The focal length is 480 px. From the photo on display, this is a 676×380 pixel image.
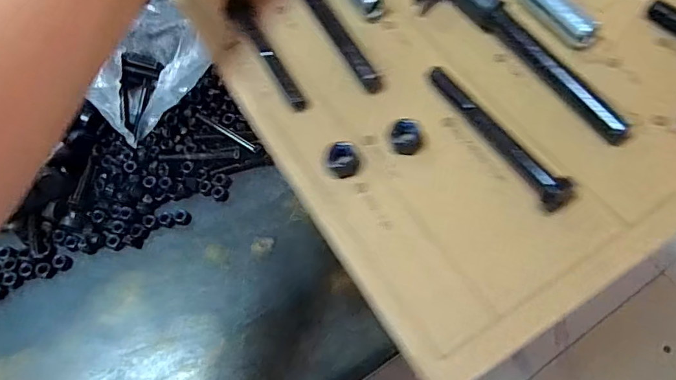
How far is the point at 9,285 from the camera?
493 millimetres

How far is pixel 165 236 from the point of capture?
1.712 feet

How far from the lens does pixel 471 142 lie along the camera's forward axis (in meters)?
0.229

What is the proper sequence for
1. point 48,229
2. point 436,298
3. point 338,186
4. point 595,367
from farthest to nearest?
point 595,367, point 48,229, point 338,186, point 436,298

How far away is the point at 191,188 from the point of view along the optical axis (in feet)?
1.782

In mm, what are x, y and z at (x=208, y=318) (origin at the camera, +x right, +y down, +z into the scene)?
(-132, 132, 486)

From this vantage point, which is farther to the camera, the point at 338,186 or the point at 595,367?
the point at 595,367

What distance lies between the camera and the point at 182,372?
45.9cm

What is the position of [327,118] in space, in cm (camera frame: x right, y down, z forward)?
(-0.5, -3.7, 24.5)

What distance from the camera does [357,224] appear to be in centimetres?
21.9

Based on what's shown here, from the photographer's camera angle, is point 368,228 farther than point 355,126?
No

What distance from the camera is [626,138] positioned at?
21.6 centimetres

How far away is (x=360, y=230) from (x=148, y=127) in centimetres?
42.1

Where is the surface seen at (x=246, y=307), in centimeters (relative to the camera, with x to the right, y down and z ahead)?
(-9.5, 12.2, 49.1)

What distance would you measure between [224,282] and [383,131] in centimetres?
32.7

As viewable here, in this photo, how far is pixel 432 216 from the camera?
0.215 meters

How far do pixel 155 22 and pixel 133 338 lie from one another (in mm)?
365

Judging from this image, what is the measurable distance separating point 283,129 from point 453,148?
0.086 metres

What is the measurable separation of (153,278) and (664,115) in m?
0.467

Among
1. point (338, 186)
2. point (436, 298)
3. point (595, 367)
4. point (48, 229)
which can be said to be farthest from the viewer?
point (595, 367)

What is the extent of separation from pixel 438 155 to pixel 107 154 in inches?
17.75

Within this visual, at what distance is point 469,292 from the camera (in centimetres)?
19.7
